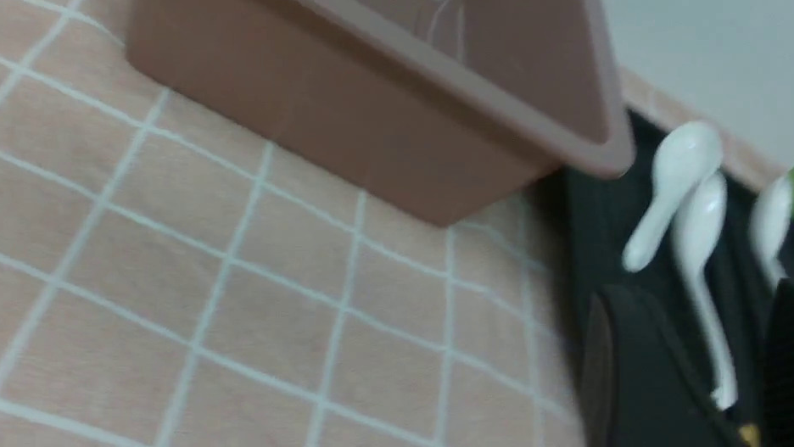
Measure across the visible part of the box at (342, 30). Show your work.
True size ≈ 22.0 cm
Opposite edges: (125, 30), (607, 30)
Size in the image = 607 − 125 = 482 px
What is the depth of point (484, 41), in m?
0.468
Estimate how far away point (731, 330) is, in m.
0.435
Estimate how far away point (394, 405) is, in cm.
27.3
